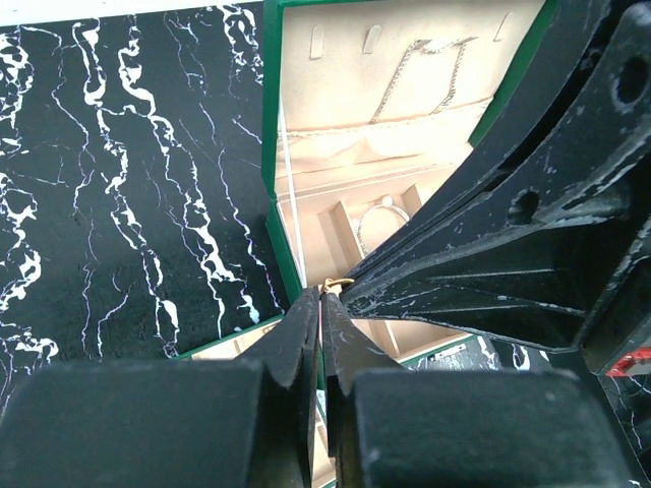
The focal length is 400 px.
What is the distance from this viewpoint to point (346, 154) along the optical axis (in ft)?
1.175

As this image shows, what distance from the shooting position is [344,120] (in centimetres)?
33.2

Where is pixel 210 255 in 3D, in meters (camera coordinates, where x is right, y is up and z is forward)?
(-0.113, -0.008, 0.384)

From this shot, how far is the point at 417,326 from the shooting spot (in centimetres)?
40.4

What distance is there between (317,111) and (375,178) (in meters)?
0.097

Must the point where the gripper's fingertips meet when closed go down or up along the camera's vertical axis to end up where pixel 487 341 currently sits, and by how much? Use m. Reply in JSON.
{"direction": "down", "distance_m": 0.081}

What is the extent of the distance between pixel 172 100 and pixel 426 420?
0.460m

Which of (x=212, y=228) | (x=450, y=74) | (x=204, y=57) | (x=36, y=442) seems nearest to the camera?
(x=36, y=442)

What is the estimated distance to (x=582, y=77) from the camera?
8.8 centimetres

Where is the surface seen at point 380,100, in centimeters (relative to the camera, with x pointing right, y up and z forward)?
(4.5, 12.2, 32.7)

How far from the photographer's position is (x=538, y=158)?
3.57 inches

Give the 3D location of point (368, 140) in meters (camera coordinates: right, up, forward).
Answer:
(0.037, 0.094, 0.350)

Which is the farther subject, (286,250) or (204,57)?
(204,57)

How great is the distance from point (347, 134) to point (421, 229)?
0.754ft

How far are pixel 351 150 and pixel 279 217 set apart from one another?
8.8cm

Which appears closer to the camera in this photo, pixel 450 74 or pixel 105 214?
pixel 450 74

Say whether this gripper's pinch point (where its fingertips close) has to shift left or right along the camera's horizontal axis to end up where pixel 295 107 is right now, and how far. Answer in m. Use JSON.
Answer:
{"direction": "left", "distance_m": 0.022}

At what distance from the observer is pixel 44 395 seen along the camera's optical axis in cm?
3.2

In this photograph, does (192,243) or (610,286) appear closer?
(610,286)

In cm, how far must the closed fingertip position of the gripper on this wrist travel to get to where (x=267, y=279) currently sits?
24.7

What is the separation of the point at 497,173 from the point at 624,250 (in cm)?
3.4

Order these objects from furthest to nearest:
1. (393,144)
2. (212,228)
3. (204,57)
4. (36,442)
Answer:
(204,57) > (212,228) > (393,144) > (36,442)

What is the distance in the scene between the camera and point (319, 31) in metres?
0.251

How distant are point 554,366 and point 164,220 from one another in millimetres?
439

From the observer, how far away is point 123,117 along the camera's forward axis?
405 mm

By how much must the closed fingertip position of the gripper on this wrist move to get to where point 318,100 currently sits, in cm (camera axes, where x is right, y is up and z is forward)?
(-0.4, 13.2, 15.4)

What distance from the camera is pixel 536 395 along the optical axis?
1.29 inches
